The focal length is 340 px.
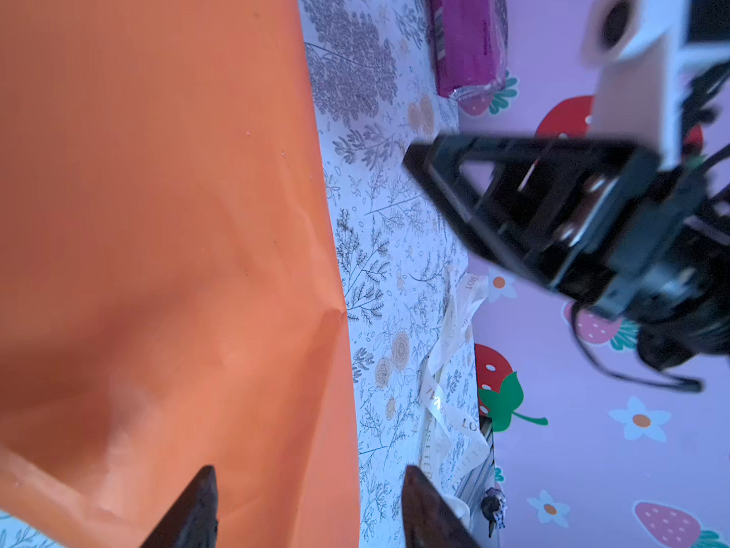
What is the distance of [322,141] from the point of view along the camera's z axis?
261mm

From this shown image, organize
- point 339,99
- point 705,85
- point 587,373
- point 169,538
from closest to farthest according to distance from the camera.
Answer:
point 169,538, point 705,85, point 339,99, point 587,373

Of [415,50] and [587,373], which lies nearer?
[415,50]

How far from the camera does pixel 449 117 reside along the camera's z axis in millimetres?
500

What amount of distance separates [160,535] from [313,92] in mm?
260

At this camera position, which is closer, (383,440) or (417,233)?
(383,440)

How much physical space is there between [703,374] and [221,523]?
598 mm

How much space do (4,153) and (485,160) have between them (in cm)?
19.2

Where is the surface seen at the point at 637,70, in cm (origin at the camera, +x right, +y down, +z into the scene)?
(12.8, -9.1, 19.1)

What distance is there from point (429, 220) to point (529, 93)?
0.26m

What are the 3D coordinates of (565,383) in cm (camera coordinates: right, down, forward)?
(30.6, 16.1, 58.4)

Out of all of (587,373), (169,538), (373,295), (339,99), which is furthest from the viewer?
(587,373)

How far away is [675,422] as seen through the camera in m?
0.53

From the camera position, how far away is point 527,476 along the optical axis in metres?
0.64

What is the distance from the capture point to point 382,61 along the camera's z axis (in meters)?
0.34

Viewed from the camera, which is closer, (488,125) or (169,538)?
(169,538)

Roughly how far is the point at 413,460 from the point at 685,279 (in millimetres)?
290

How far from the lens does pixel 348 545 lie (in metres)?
0.26

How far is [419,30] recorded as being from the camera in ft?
1.37

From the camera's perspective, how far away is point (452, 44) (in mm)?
426

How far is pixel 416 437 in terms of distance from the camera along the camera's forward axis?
394 millimetres

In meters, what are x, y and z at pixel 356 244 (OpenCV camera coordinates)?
(-0.010, -0.023, 0.298)

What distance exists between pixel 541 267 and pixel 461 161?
60mm
